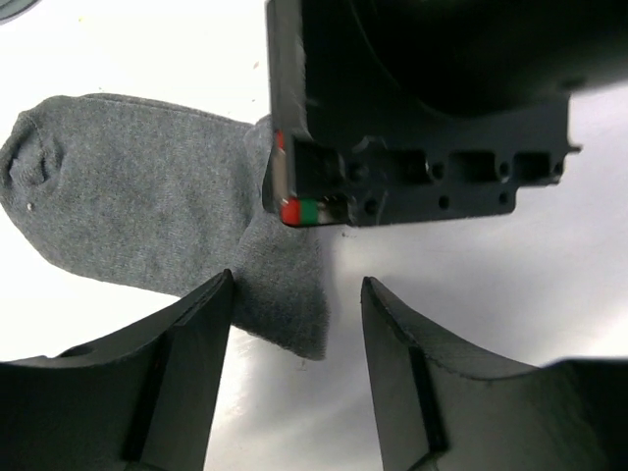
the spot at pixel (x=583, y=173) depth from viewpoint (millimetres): 180
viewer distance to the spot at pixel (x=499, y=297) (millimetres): 178
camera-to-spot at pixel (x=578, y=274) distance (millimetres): 177
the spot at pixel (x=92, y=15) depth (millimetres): 193
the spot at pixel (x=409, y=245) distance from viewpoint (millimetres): 181
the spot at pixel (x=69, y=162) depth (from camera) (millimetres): 179
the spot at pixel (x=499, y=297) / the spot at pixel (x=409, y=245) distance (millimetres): 48
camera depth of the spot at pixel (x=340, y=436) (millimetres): 176
